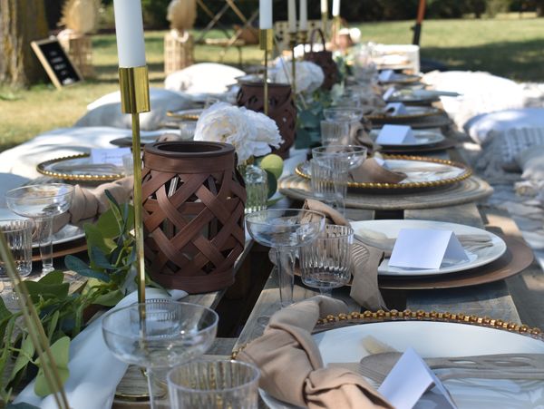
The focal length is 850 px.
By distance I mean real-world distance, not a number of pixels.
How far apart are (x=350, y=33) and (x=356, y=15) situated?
15232 millimetres

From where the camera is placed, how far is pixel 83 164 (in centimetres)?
244

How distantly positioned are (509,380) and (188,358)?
41cm

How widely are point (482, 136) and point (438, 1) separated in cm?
1857

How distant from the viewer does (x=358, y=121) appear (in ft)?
8.87

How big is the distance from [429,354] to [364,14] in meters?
22.1

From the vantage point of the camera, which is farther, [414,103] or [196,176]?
[414,103]

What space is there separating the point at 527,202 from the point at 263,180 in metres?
2.71

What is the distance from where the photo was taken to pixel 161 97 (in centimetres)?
480

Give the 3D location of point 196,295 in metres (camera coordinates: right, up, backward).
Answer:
(-0.13, -0.15, -1.45)

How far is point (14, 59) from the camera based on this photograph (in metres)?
9.48

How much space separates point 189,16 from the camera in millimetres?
11039

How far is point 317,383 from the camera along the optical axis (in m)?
0.96

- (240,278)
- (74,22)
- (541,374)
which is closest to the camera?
(541,374)

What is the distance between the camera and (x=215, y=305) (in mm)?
1416

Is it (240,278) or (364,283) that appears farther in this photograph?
(240,278)

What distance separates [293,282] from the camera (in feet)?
4.53

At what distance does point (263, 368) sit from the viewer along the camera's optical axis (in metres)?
0.99

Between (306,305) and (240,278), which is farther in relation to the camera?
(240,278)

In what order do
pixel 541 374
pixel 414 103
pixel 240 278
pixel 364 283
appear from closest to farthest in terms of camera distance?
pixel 541 374
pixel 364 283
pixel 240 278
pixel 414 103

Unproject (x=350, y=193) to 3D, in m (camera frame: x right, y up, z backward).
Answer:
(0.21, 0.03, -2.24)

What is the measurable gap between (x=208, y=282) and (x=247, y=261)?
422 mm

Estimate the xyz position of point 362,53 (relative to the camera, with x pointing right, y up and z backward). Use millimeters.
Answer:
(534, 891, -5055)
